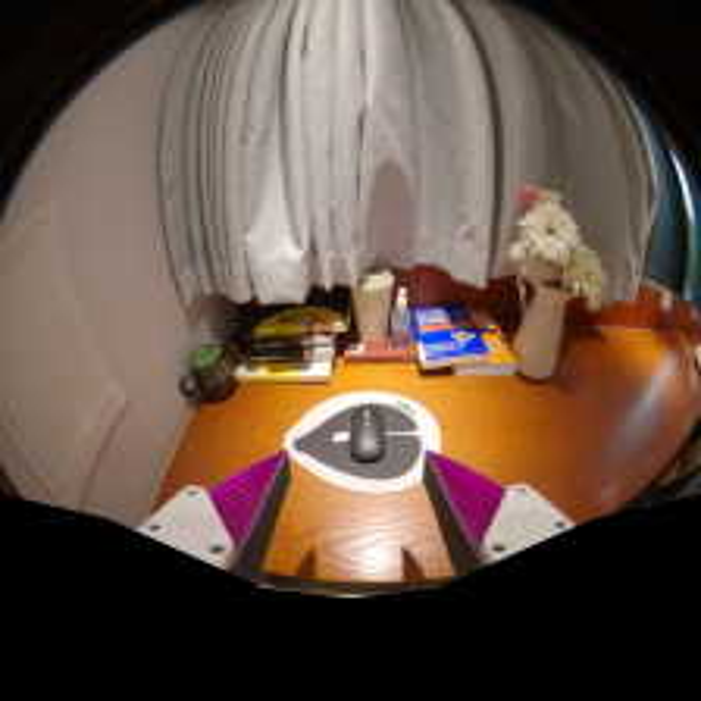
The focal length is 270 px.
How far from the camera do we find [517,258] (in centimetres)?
40.3

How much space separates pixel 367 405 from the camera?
505 mm

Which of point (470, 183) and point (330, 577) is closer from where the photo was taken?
point (330, 577)

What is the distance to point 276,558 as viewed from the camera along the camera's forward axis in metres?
0.287

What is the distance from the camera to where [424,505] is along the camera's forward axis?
1.122 ft

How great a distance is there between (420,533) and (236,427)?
1.244ft

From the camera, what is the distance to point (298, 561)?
28.4 centimetres

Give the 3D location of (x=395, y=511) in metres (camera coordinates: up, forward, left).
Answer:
(-0.233, 0.340, -0.064)

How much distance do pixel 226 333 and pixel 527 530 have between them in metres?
0.736

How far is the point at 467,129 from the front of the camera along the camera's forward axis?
317 mm

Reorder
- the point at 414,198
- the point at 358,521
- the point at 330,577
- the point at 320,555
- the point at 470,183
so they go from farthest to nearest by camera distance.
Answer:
1. the point at 414,198
2. the point at 470,183
3. the point at 358,521
4. the point at 320,555
5. the point at 330,577

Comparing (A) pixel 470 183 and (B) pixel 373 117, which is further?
(A) pixel 470 183

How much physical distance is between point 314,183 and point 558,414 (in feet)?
2.046

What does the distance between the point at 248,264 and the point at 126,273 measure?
224mm

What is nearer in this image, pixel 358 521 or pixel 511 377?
pixel 358 521

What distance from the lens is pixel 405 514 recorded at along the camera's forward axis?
334 mm

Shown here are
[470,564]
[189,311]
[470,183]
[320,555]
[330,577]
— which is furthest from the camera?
[189,311]

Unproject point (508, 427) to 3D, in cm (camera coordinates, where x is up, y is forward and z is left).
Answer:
(-14.2, 42.8, -28.8)

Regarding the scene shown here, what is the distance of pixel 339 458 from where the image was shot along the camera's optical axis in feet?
1.373

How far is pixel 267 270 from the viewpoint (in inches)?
16.61

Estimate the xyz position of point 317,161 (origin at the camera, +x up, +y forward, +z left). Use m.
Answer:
(0.293, 0.350, 0.052)

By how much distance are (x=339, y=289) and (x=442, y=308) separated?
267 millimetres

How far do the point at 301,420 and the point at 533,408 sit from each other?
1.500 ft
